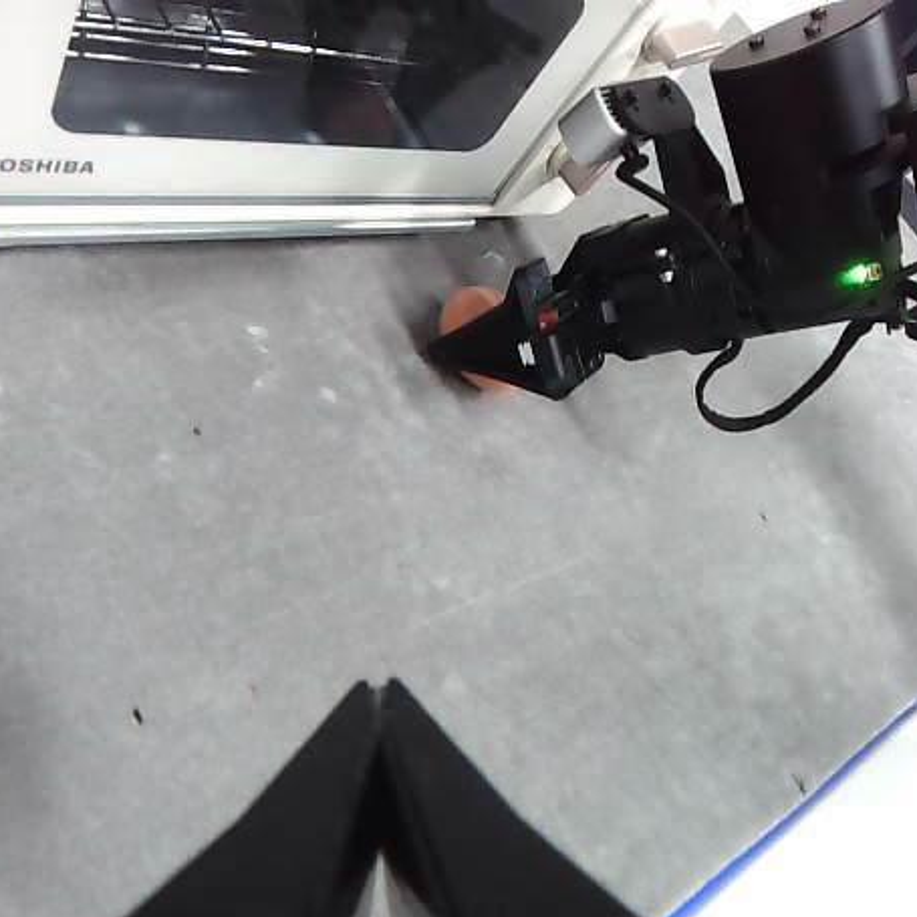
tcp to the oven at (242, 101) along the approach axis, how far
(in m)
0.286 m.

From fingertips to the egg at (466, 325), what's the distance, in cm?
35.7 cm.

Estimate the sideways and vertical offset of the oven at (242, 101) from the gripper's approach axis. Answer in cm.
Left by 5.5 cm, up by 8.6 cm.

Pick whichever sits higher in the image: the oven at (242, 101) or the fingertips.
The oven at (242, 101).

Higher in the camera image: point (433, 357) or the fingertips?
Point (433, 357).

